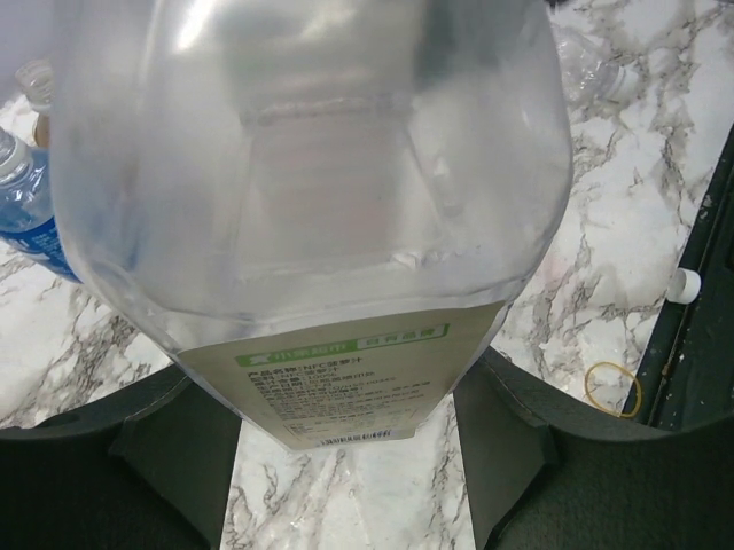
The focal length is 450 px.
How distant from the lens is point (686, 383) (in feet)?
1.157

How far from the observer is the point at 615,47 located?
0.503m

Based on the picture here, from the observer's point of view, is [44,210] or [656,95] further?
[656,95]

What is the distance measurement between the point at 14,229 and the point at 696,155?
0.563m

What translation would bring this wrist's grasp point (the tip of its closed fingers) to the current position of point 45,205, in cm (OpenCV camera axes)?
(-17.5, -6.1, 9.9)

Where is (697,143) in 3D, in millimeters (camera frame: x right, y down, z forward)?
(328, -137, 445)

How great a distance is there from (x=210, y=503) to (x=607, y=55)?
0.583m

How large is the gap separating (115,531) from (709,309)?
44.7 cm

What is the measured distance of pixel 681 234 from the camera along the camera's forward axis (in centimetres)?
40.7

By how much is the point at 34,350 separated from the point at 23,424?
6.4 centimetres

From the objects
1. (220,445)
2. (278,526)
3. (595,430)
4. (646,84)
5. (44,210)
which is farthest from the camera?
(646,84)

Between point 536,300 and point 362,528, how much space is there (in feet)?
0.755

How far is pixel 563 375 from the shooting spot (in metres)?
0.362

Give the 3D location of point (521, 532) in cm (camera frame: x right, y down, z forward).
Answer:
(2.7, 4.4, 7.9)

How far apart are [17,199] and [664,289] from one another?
1.550 feet

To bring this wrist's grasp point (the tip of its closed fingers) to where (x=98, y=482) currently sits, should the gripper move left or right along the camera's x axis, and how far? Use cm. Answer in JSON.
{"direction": "left", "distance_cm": 3.2}

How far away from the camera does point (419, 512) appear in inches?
12.93

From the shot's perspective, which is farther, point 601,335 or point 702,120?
point 702,120

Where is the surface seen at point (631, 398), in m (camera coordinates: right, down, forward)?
(0.206, 0.093, 0.353)

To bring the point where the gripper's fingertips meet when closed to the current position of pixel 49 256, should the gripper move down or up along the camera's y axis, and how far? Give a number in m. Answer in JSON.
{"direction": "up", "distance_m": 0.034}

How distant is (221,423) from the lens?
117 millimetres

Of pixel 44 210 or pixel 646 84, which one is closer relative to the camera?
pixel 44 210

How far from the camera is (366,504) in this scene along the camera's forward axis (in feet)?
1.090

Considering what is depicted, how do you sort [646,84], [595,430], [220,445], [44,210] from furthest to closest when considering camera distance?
[646,84], [44,210], [220,445], [595,430]

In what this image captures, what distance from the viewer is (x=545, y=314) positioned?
0.383m

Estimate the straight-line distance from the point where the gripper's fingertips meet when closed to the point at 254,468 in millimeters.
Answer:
249

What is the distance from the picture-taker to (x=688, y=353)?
36.2 centimetres
